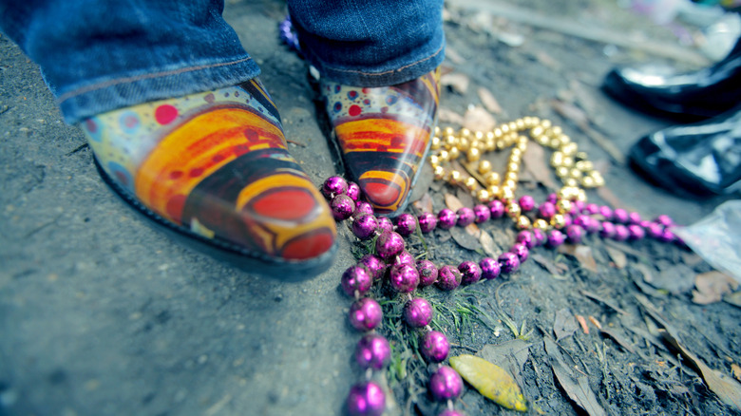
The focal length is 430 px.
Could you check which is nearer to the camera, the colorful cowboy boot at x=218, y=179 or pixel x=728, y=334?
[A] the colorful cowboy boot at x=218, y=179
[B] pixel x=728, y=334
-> A
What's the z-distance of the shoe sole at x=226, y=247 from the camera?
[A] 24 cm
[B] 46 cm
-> A
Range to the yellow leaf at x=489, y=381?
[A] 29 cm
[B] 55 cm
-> A
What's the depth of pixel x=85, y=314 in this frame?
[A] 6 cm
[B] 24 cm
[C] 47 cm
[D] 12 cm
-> B
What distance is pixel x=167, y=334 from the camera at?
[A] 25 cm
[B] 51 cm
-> A
